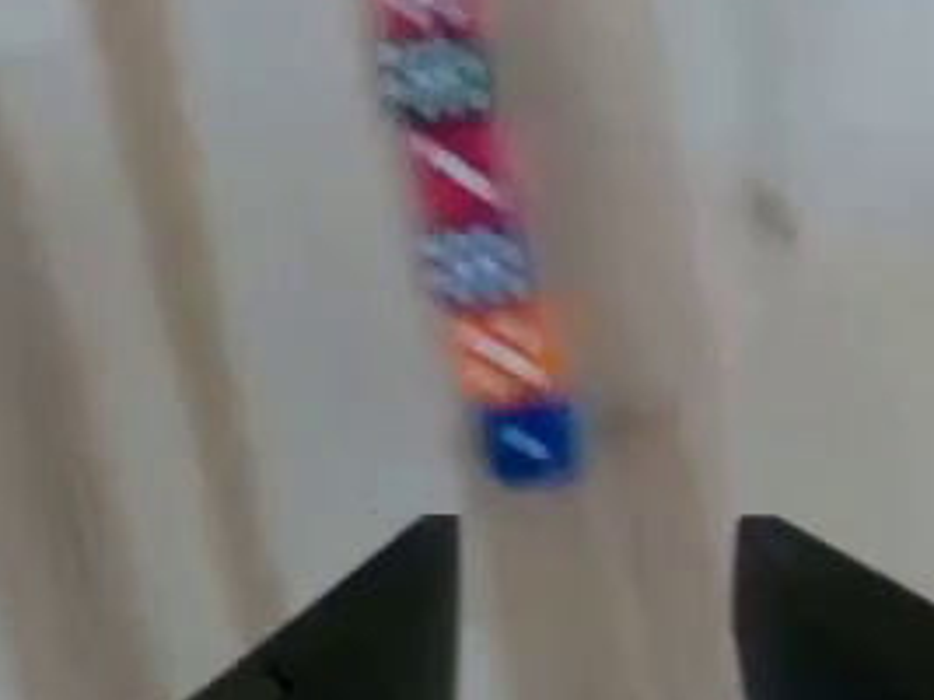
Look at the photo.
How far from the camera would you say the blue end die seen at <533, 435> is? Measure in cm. Around 17 cm
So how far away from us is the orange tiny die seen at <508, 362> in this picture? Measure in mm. Around 171 mm
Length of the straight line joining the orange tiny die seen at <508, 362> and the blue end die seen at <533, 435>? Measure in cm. Around 1 cm
